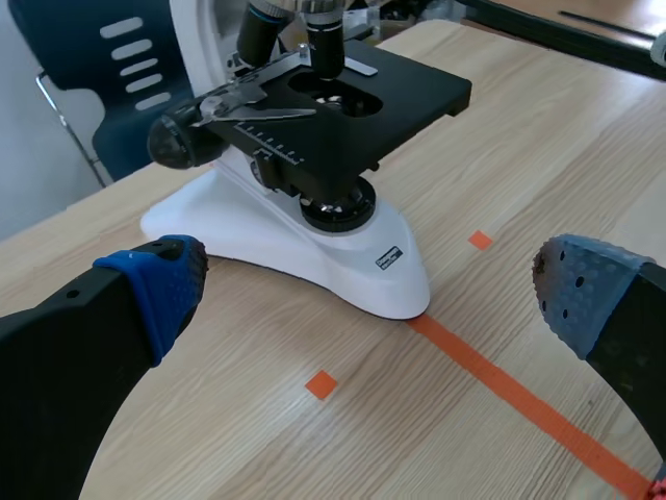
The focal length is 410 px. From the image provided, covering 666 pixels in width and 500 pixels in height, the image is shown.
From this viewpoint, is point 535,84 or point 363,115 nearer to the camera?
point 363,115

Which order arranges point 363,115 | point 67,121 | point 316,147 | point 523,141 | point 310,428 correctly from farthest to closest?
1. point 67,121
2. point 523,141
3. point 310,428
4. point 363,115
5. point 316,147

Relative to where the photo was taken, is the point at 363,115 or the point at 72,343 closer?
the point at 72,343

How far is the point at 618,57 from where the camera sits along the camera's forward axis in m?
0.645

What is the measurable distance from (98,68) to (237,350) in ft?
3.424

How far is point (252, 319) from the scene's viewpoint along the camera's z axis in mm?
375

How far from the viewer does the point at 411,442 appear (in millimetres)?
297

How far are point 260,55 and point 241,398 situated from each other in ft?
0.823

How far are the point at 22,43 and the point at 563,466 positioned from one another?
1.297m

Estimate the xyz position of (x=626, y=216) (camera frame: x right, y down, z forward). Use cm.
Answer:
(30.5, -4.3, 42.4)

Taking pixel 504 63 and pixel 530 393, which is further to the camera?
pixel 504 63

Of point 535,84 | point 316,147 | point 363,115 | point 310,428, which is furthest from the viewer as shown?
point 535,84

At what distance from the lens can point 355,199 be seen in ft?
1.109

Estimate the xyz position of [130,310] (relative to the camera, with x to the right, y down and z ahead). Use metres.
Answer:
(-0.043, 0.011, 0.086)

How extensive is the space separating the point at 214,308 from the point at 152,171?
251mm

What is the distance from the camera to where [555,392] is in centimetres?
31.3

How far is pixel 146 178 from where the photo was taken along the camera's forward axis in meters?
0.523

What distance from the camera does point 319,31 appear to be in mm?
234

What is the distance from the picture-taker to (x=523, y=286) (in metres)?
0.377

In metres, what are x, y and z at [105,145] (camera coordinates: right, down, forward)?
(-0.633, -0.308, 1.116)

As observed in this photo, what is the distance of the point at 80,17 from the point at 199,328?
39.30 inches

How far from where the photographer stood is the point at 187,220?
1.293 ft

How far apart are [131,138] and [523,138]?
40.99 inches
